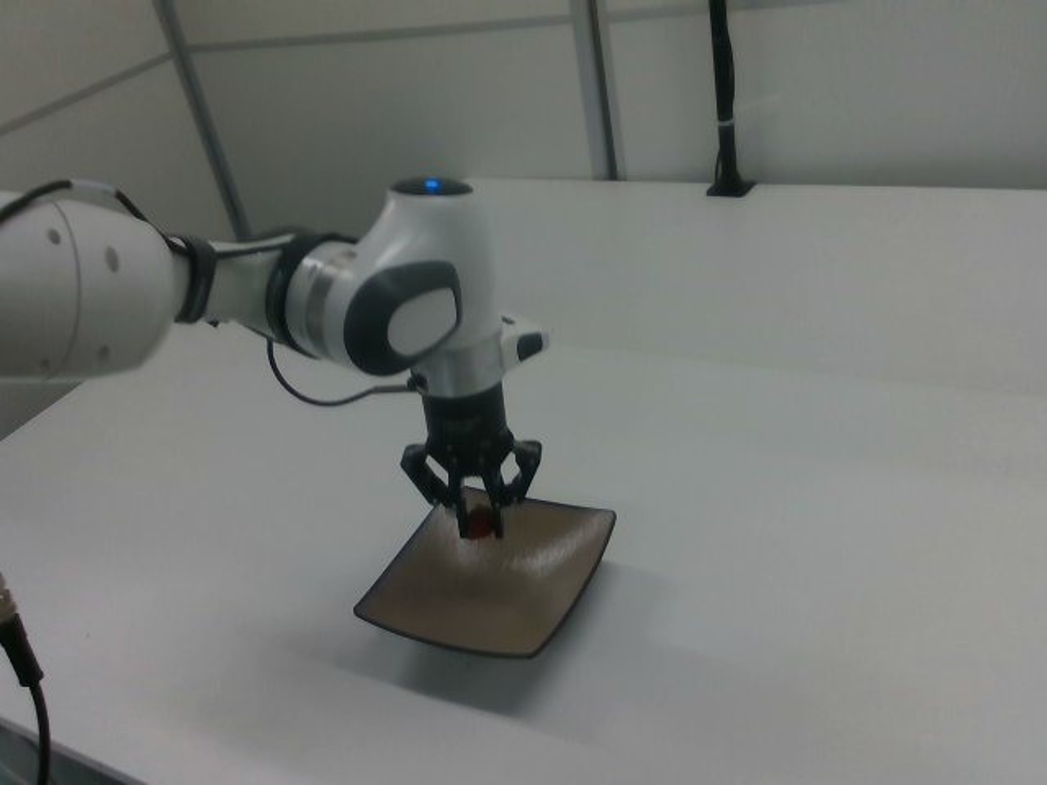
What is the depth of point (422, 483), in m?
0.95
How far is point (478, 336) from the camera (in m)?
0.84
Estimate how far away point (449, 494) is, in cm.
95.3
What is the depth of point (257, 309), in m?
0.80
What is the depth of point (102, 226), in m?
0.58
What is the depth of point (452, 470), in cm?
93.2
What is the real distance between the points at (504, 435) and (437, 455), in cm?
6.8
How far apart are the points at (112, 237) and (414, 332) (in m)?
0.25
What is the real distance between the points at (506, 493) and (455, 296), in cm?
24.0
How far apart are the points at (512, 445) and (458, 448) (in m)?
0.05
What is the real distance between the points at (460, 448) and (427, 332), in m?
0.18
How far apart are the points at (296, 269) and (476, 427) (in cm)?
21.5
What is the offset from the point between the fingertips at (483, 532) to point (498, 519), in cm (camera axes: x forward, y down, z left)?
-2.4, -1.6, -1.5
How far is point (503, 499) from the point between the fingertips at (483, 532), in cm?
5.6
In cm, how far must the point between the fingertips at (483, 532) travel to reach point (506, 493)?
6.0
